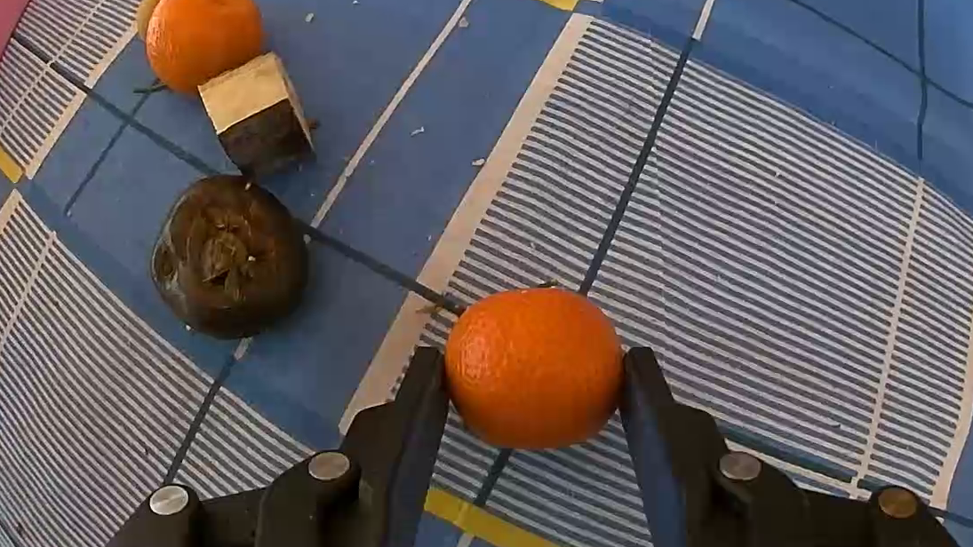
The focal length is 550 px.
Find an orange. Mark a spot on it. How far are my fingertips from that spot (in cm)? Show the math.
Where the fingertips would meet: at (537, 366), depth ≈ 12.9 cm
Orange: at (531, 359), depth ≈ 10.1 cm
Forward = object depth - fingertip depth = 10.1 - 12.9 = -2.8 cm
Right of the fingertips ≈ -0.1 cm
Down from the fingertips ≈ -1.0 cm
Straight-line distance = sqrt(forward^2 + right^2 + down^2) = sqrt((-2.8)^2 + (-0.1)^2 + (-1.0)^2) = 3.0 cm
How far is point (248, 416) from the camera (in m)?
0.13
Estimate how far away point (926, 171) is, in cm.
15.9
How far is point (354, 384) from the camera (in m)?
0.13
